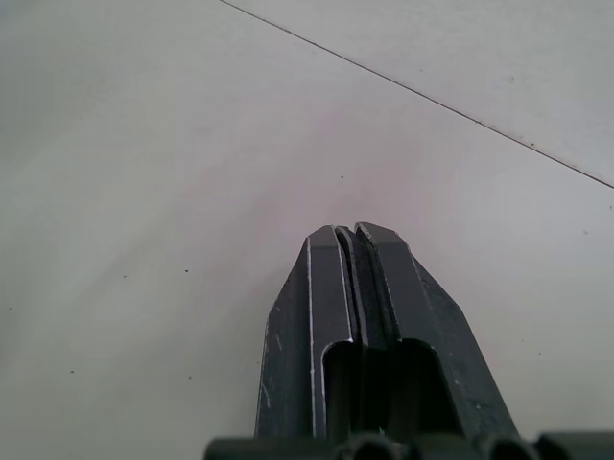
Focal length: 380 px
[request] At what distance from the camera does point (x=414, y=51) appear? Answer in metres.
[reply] 0.171 metres
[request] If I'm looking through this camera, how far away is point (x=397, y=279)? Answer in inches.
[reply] 2.6 inches
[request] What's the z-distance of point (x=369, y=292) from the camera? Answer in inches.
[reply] 2.6 inches
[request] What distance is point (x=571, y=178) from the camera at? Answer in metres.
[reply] 0.131 metres
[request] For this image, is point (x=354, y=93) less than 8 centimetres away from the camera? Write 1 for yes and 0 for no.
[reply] 0
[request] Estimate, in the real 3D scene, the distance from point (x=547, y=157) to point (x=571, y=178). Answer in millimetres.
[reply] 11 millimetres
